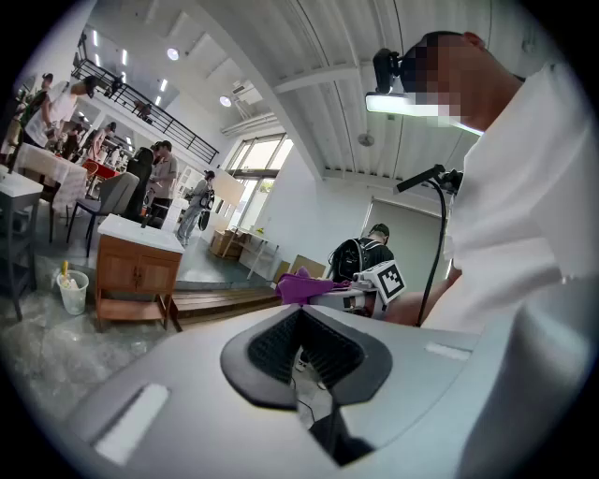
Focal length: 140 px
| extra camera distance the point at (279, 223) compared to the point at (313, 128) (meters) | 1.33 |
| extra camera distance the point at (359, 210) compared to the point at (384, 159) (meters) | 0.60 |
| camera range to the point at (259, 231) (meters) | 3.22 |
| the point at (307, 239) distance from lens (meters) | 2.95 |
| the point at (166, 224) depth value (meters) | 3.32 |
